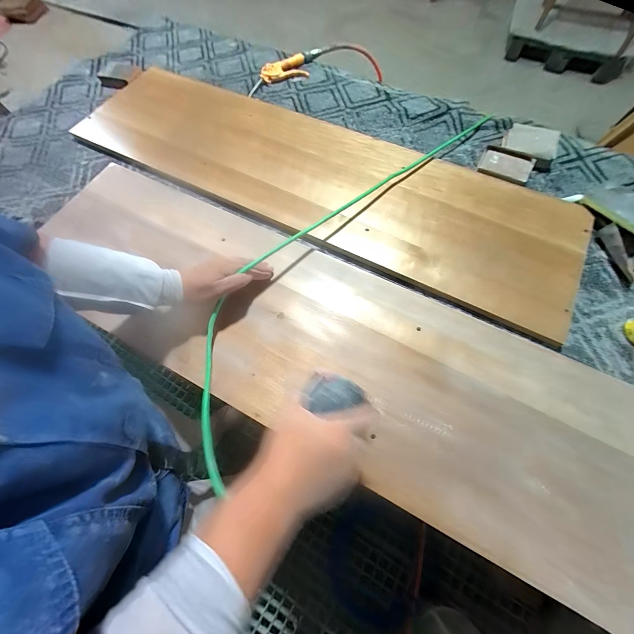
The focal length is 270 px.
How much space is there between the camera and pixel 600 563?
0.343 meters

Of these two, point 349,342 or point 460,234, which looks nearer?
point 349,342

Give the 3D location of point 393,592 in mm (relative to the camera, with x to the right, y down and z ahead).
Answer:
(263, 947, 938)

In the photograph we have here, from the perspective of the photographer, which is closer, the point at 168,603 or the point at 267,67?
the point at 168,603

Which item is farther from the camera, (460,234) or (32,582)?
(460,234)

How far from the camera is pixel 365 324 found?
47.7 cm

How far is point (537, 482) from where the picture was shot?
14.91 inches

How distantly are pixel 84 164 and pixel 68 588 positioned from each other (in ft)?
2.901

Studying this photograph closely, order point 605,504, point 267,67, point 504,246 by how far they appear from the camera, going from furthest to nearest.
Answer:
point 267,67 > point 504,246 > point 605,504

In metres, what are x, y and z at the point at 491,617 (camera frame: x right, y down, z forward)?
(0.582, 1.005, 0.912)

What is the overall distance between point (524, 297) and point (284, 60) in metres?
0.949

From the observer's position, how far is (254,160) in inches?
24.99

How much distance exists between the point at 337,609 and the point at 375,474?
3.209 ft

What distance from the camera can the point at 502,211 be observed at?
54.3 cm

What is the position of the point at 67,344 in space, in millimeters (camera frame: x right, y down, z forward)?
(-218, 24, 238)

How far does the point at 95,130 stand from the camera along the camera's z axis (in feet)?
2.356

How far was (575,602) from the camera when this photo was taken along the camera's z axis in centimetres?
33.1

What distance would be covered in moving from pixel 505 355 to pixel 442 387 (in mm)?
118

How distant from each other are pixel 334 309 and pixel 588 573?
0.477 m

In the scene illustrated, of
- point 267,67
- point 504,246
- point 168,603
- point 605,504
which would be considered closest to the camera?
point 168,603

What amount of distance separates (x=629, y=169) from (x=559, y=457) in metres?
0.666

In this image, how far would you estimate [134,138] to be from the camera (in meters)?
0.690

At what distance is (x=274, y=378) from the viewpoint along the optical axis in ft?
1.459
